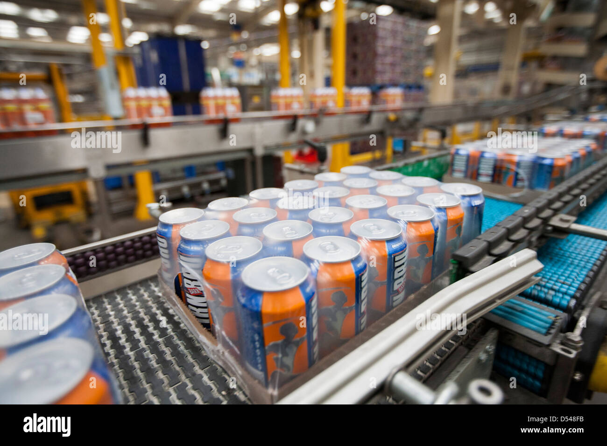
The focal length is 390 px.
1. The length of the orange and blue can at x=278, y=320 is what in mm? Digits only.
111
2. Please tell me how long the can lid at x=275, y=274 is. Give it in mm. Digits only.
60
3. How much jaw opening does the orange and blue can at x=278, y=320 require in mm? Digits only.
65
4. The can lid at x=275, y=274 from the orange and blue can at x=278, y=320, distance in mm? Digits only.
44
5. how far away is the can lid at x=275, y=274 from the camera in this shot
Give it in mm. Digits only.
344
